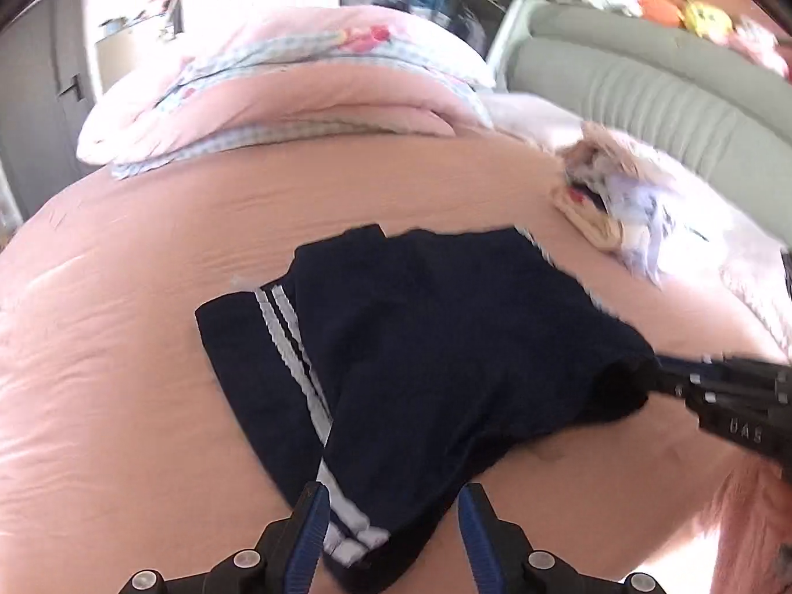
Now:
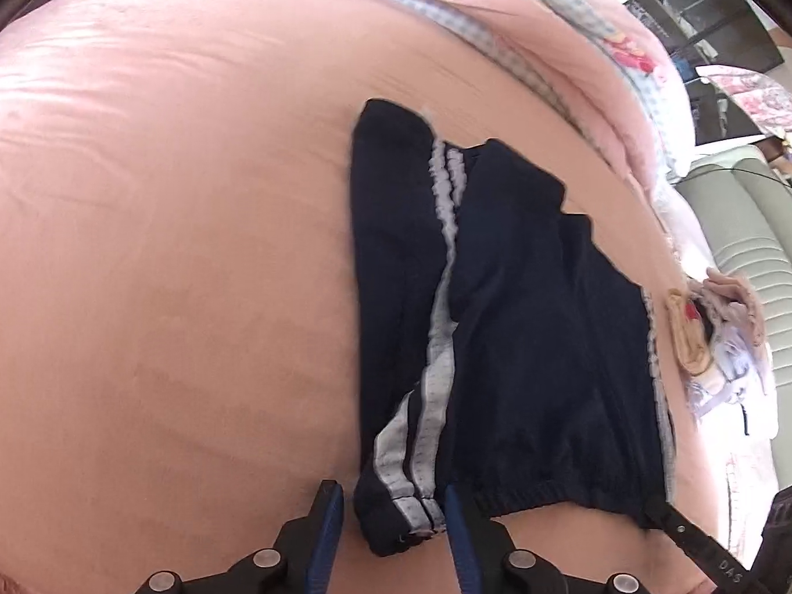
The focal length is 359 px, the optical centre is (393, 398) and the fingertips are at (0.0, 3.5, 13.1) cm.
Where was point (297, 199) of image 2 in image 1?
[199, 426]
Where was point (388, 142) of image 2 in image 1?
[226, 332]
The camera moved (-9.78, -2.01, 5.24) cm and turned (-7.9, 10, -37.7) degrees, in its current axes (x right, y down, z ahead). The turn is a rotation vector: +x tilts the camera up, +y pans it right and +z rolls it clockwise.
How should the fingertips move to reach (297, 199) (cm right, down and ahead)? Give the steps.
Same point in image 1: (199, 426)
Lens distortion: too large to triangulate
Depth by eye ≈ 13.2 cm
Right of the camera ≈ -4.1 cm
Down from the camera ≈ -8.5 cm
From the fingertips = (right, down, depth) − fingertips = (-4.1, -8.5, 13.2) − (0.0, 3.5, 13.1) = (-4.1, -12.0, 0.1) cm
Between the fingers? no
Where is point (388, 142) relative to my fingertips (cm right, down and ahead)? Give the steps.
Same point in image 1: (226, 332)
Lens distortion: too large to triangulate
Depth by eye ≈ 16.3 cm
Right of the camera ≈ -0.3 cm
Down from the camera ≈ -14.3 cm
From the fingertips = (right, down, depth) − fingertips = (-0.3, -14.3, 16.3) − (0.0, 3.5, 13.1) = (-0.3, -17.8, 3.2) cm
Between the fingers? no
